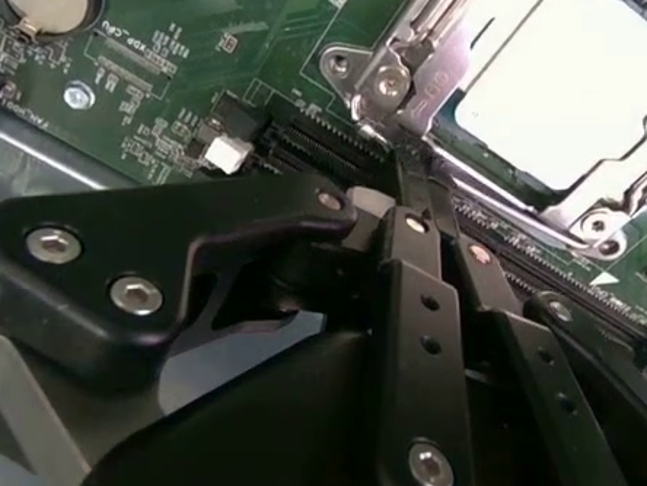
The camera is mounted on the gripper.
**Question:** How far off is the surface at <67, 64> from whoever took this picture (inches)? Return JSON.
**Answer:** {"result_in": 5.9}

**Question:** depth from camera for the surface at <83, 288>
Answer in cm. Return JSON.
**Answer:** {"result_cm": 7.2}

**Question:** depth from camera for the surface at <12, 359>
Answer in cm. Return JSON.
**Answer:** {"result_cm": 7.3}

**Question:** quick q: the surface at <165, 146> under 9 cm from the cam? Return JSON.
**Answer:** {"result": false}

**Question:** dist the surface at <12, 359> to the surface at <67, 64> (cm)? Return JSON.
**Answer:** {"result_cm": 10.2}

